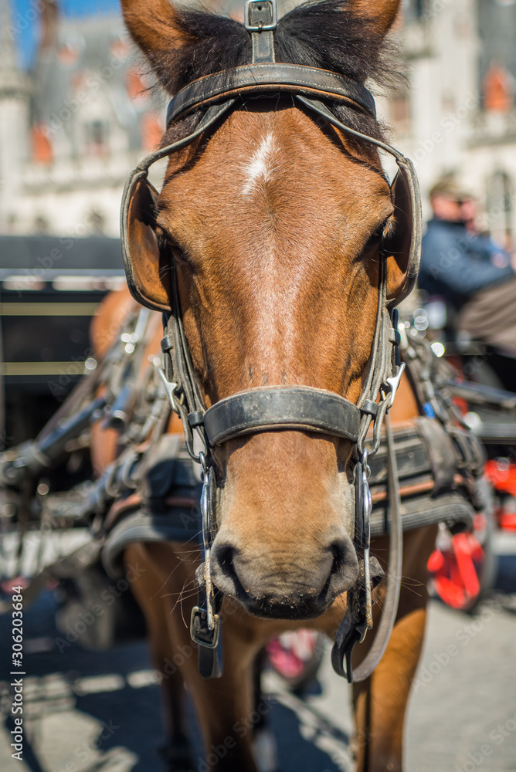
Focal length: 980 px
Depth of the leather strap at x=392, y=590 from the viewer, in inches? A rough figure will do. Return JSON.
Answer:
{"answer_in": 50}
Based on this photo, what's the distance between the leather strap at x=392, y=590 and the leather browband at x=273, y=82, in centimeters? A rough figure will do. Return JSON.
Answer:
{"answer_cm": 65}
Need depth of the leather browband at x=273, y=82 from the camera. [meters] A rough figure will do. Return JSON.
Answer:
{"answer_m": 1.16}
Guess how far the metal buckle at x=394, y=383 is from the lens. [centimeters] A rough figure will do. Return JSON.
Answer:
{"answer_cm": 119}
